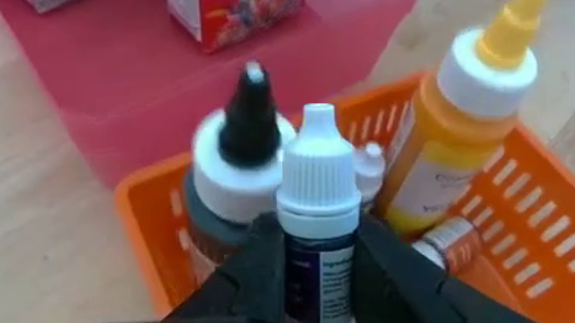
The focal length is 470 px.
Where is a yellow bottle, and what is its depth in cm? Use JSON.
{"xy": [468, 137], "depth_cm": 15.0}
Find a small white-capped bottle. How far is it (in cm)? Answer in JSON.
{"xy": [318, 224], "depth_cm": 9.2}
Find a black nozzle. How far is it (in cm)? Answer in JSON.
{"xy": [251, 124], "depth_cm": 10.2}
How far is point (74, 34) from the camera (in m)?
0.270
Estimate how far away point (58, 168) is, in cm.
22.0
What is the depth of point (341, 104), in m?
0.184
